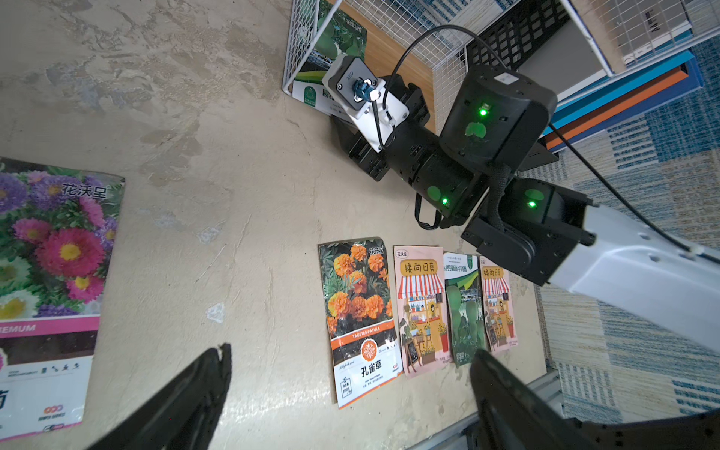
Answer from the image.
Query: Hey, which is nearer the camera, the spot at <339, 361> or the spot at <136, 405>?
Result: The spot at <136, 405>
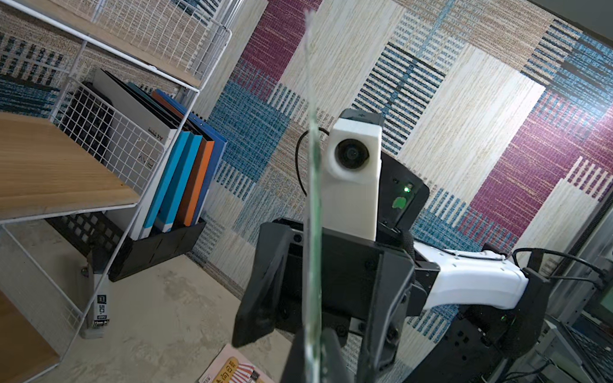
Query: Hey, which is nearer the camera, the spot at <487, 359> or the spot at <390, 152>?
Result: The spot at <487, 359>
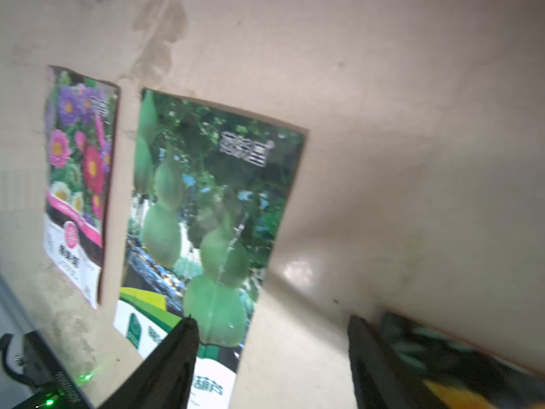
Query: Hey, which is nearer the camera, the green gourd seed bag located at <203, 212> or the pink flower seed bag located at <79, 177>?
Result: The green gourd seed bag
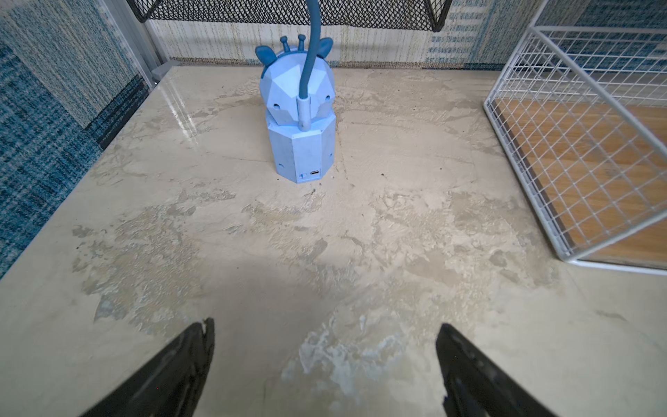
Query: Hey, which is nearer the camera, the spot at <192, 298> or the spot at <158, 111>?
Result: The spot at <192, 298>
